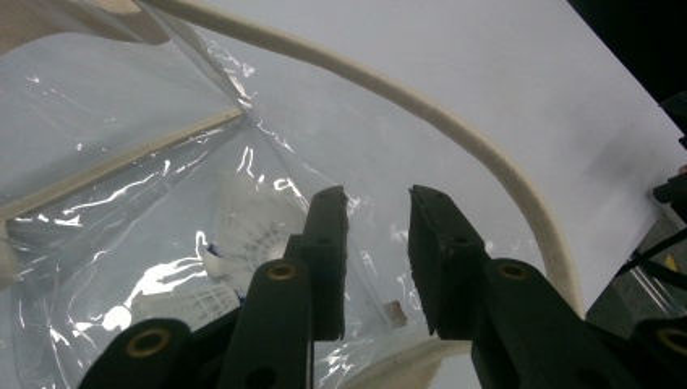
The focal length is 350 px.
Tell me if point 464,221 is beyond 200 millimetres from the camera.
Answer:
No
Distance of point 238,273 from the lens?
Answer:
279 millimetres
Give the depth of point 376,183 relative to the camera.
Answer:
347 millimetres
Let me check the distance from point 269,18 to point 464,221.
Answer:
360 millimetres
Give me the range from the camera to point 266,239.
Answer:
294 millimetres
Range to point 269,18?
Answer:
369 millimetres
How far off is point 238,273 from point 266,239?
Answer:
35 millimetres
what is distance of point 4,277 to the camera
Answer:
225 millimetres
